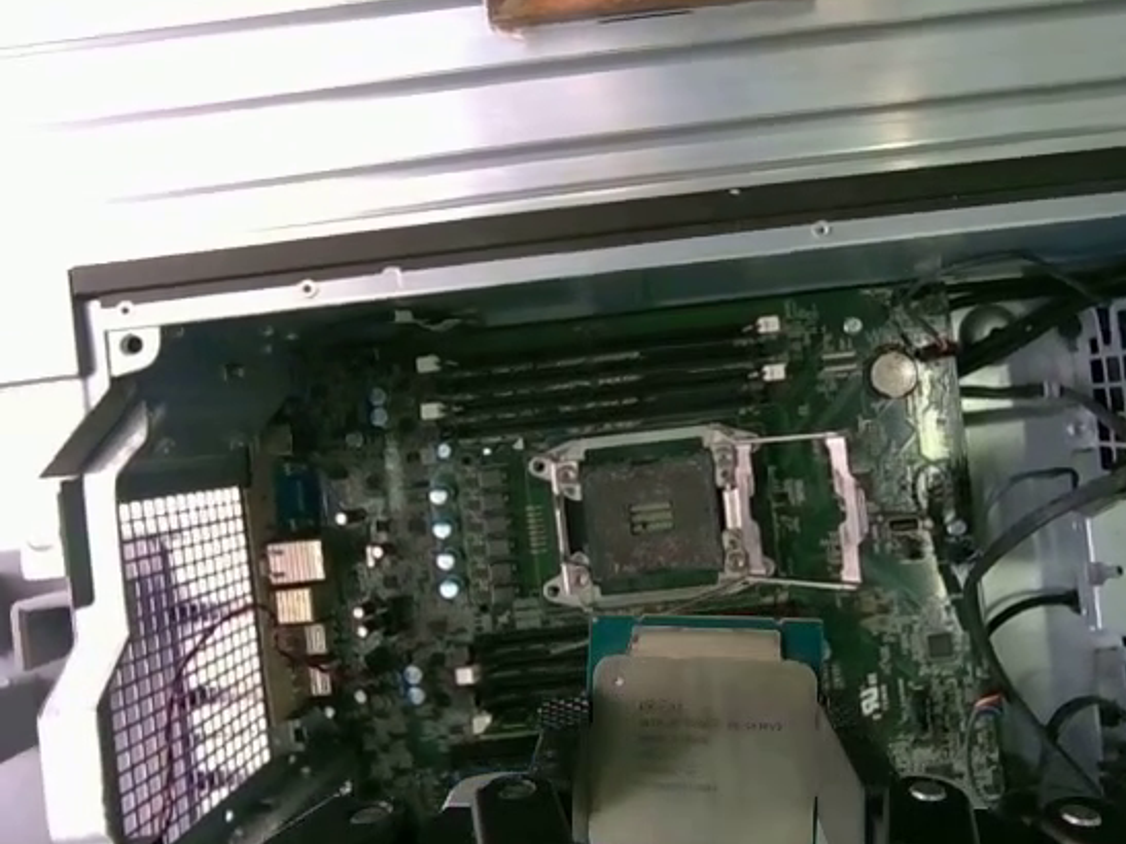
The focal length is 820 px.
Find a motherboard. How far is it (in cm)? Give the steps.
Position in the image: (752, 458)
Endpoints: (325, 567), (969, 536)
Size in pixels = sqrt((969 - 325)^2 + (567 - 536)^2) = 645 px
Real size ≈ 28.3 cm
Distance = focal length * real size / size in pixels = 820 * 28.3 / 645 = 36.0 cm
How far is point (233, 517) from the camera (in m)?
0.323
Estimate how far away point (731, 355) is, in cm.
36.2
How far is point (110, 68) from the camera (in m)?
0.391
